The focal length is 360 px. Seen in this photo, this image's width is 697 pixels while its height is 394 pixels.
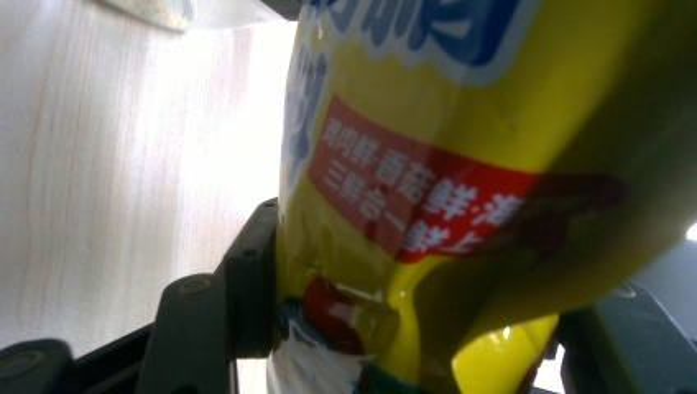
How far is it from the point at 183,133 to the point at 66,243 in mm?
72

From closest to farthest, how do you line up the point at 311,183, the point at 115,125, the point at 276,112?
the point at 311,183, the point at 115,125, the point at 276,112

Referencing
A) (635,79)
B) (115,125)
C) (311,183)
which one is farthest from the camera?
(115,125)

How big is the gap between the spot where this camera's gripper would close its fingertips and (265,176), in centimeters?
14.9

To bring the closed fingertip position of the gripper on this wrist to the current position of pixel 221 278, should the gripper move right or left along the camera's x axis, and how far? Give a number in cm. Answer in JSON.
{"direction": "left", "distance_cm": 3.5}

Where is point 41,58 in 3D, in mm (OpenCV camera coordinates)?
(-107, -49, 124)

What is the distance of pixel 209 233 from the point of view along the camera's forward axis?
20.3 cm

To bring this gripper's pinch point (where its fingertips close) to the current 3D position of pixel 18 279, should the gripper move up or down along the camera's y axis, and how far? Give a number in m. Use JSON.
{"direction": "down", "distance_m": 0.020}

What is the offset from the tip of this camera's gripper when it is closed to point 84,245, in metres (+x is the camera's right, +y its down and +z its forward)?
(-0.114, 0.011, 0.030)

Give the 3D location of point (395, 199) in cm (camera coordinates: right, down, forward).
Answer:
(0.7, 0.0, 5.0)

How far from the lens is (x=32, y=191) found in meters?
0.124

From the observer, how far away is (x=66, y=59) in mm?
130

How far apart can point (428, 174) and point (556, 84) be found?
0.058 feet

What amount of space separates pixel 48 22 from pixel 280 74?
0.459 ft

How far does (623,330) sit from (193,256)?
187 mm

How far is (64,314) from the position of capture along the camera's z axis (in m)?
0.138

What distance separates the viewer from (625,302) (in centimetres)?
6.7

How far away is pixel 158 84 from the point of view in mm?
165

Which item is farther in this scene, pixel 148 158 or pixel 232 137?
pixel 232 137

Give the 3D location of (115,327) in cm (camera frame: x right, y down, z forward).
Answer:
(-10.3, 5.8, 15.7)

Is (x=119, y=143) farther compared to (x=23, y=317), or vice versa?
(x=119, y=143)

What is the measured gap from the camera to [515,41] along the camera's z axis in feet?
0.129

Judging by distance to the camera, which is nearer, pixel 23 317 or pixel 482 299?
pixel 482 299

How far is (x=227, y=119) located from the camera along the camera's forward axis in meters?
0.207

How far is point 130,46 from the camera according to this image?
0.152 meters

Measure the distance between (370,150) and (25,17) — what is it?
14.1 cm

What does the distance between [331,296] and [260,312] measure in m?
0.023
